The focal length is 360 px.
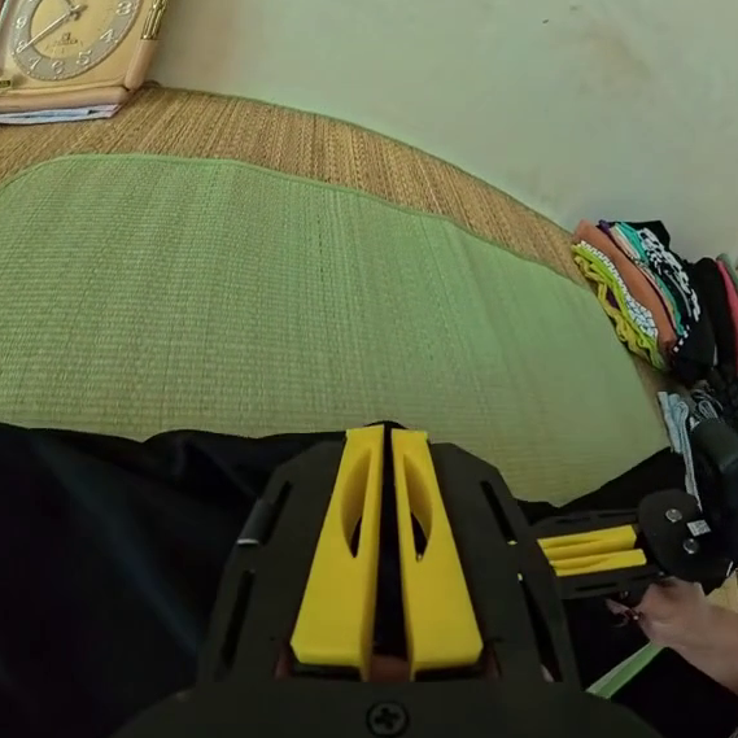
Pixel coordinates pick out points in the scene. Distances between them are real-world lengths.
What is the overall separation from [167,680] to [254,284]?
39.7cm

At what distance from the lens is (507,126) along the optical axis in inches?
32.80

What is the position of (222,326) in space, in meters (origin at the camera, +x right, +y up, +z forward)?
(-0.155, 0.049, 0.377)

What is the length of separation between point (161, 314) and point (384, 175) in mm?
546

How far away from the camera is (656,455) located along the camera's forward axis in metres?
0.630

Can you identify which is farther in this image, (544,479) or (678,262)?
(678,262)

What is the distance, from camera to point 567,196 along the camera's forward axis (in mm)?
1002

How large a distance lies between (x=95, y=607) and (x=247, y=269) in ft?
1.246

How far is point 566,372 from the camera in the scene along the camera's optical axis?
2.009 feet

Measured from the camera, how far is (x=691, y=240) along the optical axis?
1.082m

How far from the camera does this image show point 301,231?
19.98 inches

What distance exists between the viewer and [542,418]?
20.22 inches

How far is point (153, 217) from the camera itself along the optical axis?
0.422 m

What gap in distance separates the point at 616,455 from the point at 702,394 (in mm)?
415

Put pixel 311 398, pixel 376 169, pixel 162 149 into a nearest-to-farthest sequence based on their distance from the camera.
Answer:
pixel 311 398
pixel 162 149
pixel 376 169

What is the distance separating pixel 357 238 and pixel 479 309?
8.77 inches

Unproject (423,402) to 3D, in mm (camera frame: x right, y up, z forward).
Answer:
(64, -39, 428)

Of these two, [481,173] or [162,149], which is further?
[481,173]

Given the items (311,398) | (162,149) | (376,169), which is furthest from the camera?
(376,169)

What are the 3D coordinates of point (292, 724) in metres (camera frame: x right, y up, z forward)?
(-0.013, -0.052, 0.037)

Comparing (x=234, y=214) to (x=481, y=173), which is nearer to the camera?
(x=234, y=214)

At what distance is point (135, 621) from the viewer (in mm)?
169

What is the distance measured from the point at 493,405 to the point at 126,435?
1.417 feet
